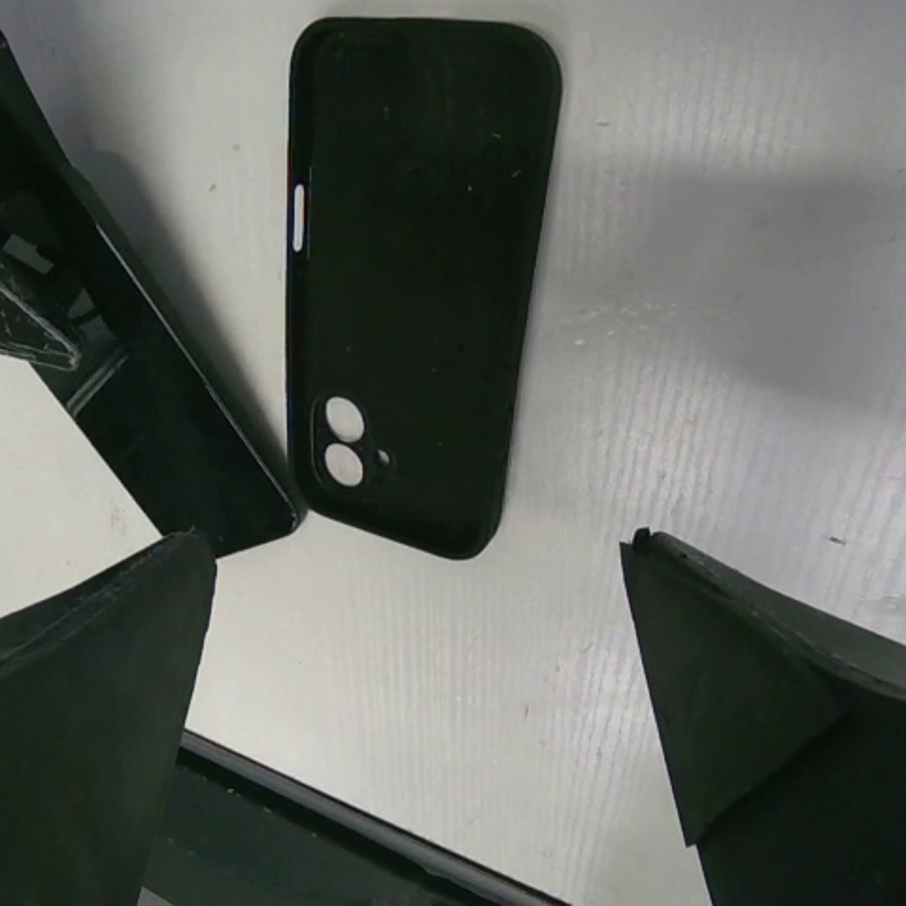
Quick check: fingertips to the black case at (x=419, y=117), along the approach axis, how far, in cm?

11 cm.

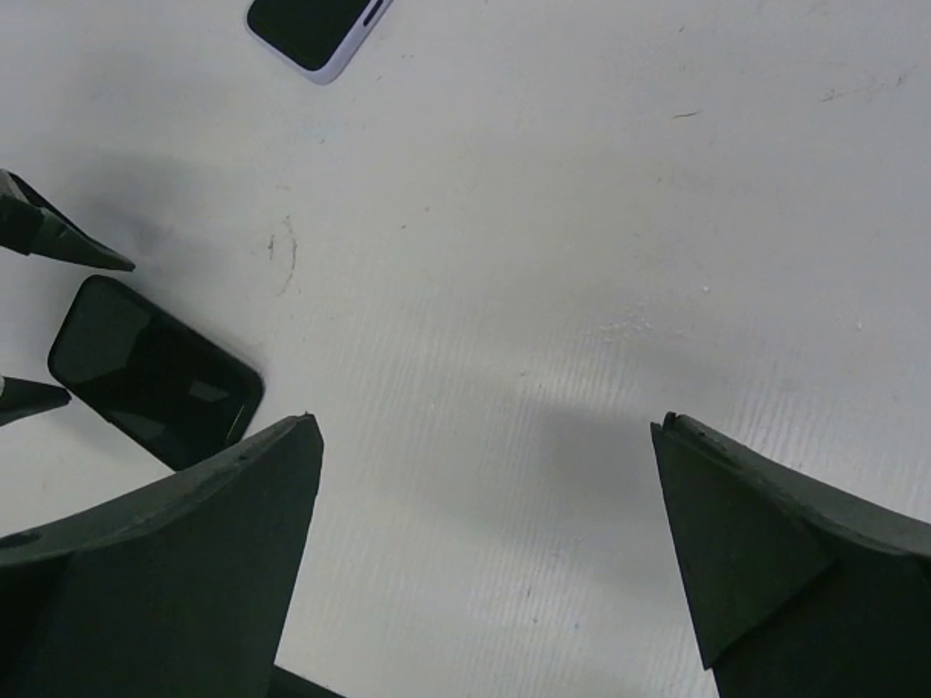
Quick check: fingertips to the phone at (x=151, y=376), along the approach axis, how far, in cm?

14 cm.

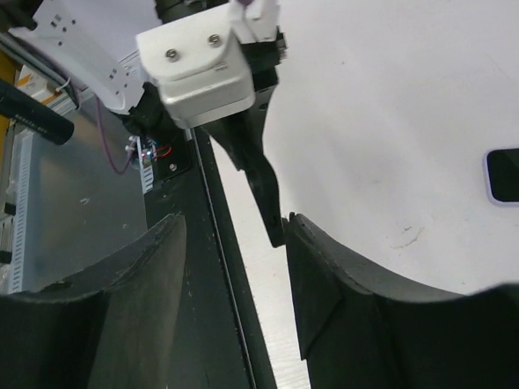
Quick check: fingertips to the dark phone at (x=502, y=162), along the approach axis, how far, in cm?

20 cm.

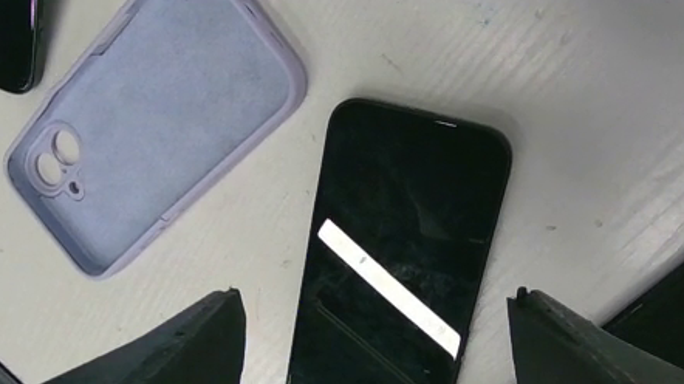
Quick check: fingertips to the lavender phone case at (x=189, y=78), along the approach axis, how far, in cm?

13 cm.

